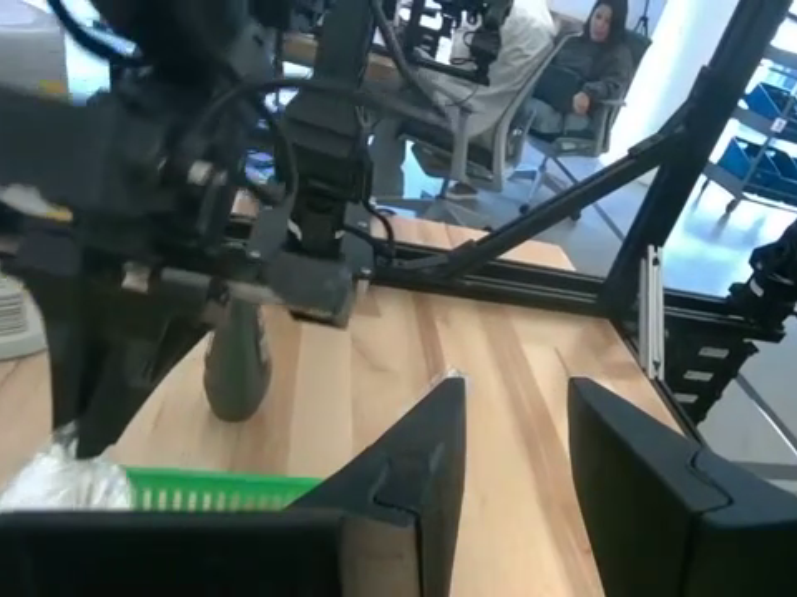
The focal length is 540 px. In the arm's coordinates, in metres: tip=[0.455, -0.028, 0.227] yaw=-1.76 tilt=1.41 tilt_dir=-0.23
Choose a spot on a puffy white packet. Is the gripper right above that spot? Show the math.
Puffy white packet: pixel (60, 483)
Going straight down, the gripper lands: below the picture
Gap right in the picture ≈ -0.142 m
Gap up in the picture ≈ 0.058 m
Picture right, in the arm's axes = (cos(yaw), sin(yaw)) = (cos(-1.76), sin(-1.76)) = (-0.188, -0.982)
Picture up, in the arm's axes = (-sin(yaw), cos(yaw)) = (0.982, -0.188)
Move = gap right * picture right + gap up * picture up = -0.142 * (-0.188, -0.982) + 0.058 * (0.982, -0.188) = (0.084, 0.129) m
Goal = tip + move = (0.455, -0.028) + (0.084, 0.129) = (0.539, 0.101) m
Distance to move = sqrt(0.084^2 + 0.129^2) = 0.154 m
Lined up (within 0.02 m)? 0.154 >= 0.02, so no
